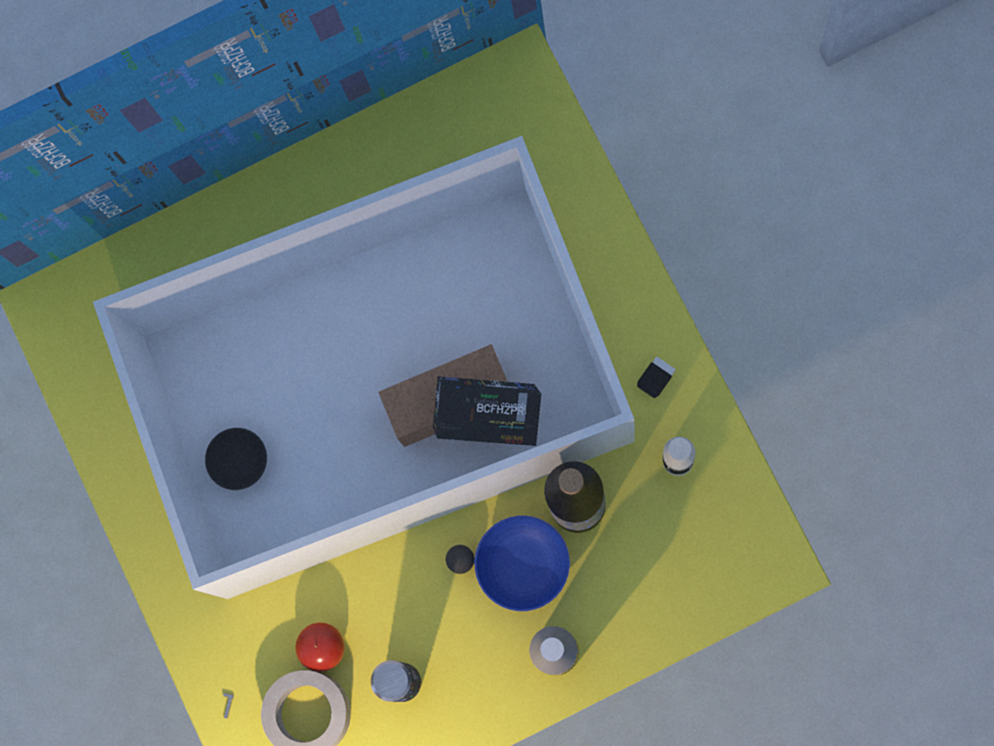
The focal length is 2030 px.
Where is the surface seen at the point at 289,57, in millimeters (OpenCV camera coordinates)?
(-264, -401, 2584)

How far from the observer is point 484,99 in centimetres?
288.6

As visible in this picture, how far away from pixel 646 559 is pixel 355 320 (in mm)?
524

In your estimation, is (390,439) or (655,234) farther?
(655,234)

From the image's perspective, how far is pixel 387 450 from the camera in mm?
2809

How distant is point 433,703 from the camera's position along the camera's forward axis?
2.75 m

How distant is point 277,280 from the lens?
9.300 feet

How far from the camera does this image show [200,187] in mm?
2882

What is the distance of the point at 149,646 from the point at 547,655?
119.4 centimetres

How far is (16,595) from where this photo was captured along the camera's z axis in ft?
11.90

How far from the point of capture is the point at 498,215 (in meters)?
2.85

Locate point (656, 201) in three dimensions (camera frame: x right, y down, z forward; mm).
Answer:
(288, -310, 3667)

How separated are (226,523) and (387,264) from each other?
424 mm

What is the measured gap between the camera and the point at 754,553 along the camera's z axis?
2.75 m

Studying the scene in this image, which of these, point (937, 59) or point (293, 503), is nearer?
point (293, 503)

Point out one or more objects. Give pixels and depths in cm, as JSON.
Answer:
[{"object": "can", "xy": [395, 681], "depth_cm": 262.6}, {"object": "ball", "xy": [460, 559], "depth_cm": 274.1}]

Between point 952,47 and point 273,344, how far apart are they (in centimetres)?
151.1

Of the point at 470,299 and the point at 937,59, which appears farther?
the point at 937,59
